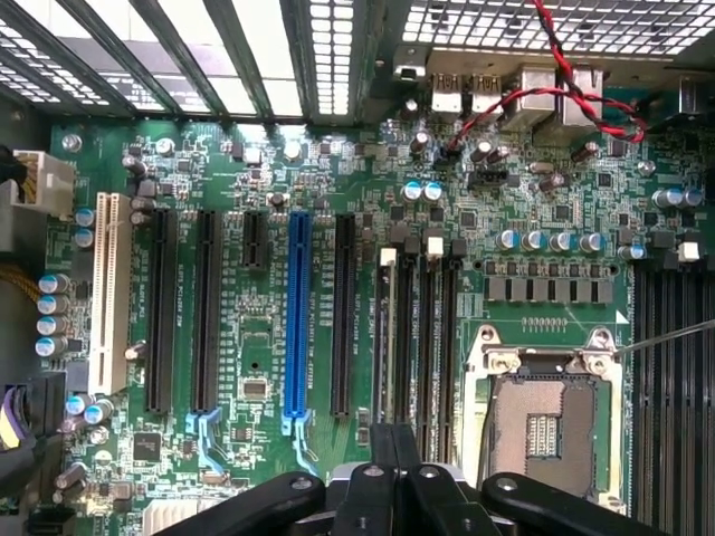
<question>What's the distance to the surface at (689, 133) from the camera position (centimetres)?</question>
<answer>Approximately 21.4 cm.</answer>
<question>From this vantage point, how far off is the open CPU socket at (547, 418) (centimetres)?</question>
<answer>The depth is 20.7 cm.</answer>
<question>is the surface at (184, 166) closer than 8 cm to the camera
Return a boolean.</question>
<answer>false</answer>
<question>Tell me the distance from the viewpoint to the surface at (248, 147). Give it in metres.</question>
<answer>Depth: 0.204 m.</answer>
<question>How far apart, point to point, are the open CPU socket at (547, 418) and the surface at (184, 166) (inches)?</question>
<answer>approx 8.1 in</answer>
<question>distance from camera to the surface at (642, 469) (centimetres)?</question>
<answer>20.6 cm or so.</answer>
